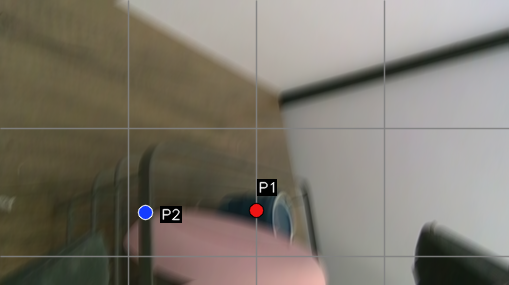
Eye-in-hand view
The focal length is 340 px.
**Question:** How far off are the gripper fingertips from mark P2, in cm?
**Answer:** ~15.2 centimetres.

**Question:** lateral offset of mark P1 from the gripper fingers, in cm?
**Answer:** 0.5 centimetres left.

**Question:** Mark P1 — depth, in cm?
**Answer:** ~47.3 centimetres.

